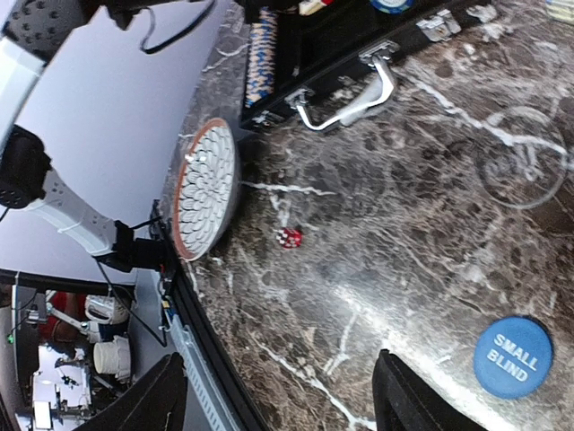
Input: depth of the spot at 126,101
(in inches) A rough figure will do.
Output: 25 inches
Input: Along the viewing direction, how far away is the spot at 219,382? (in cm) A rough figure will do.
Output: 37 centimetres
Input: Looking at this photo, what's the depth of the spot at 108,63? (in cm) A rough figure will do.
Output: 57 centimetres
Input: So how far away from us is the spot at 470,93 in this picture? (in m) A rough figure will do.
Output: 0.17 metres
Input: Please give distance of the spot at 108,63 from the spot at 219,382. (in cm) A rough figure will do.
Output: 68 centimetres
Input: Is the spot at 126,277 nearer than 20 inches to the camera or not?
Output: Nope
